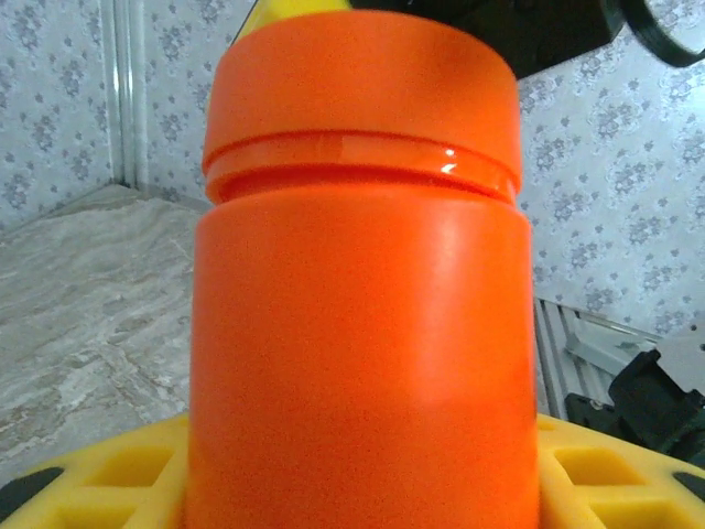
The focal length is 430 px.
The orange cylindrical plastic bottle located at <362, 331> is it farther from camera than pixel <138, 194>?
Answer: no
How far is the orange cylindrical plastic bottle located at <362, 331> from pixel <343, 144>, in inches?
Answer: approx. 0.8 inches
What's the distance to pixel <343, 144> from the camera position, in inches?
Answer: approx. 2.0 inches
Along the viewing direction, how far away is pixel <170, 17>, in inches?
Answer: approx. 24.7 inches
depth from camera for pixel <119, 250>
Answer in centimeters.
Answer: approx. 57.0 centimeters
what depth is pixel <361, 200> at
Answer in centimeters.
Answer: approx. 4.8 centimeters
